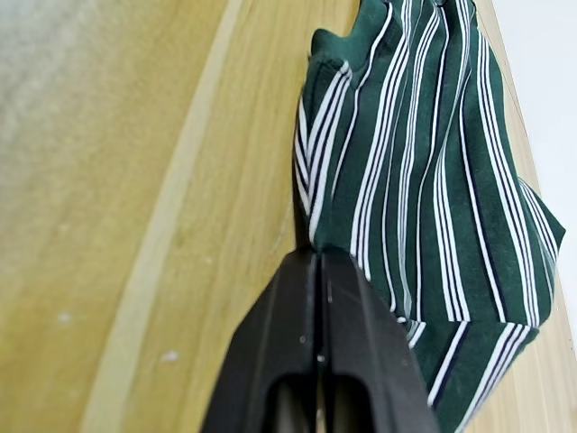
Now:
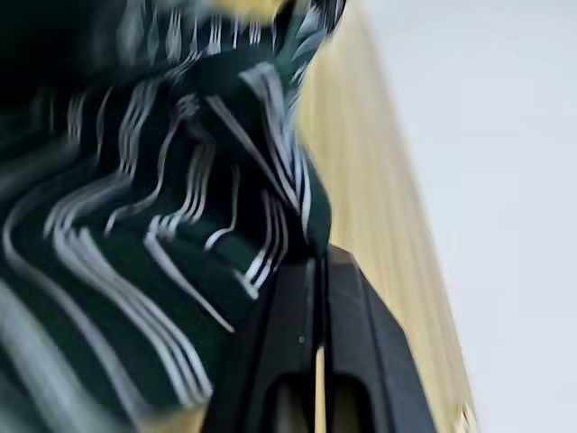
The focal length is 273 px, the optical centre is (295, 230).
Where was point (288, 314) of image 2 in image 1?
on the gripper
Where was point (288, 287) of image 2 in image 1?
on the gripper
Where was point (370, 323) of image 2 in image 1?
on the gripper
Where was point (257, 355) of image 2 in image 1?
on the gripper
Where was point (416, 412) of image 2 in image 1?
on the gripper
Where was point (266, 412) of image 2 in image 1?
on the gripper
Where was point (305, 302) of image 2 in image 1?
on the gripper
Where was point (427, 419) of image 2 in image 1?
on the gripper
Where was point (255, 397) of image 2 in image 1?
on the gripper
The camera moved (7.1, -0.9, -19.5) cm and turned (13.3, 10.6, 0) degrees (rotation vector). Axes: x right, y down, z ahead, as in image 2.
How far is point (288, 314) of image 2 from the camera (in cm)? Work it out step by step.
Same point in image 1: it moves with the camera, so can't triangulate
Depth ≈ 6.6 cm
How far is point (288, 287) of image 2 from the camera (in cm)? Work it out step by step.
Same point in image 1: it moves with the camera, so can't triangulate
Depth ≈ 7.2 cm
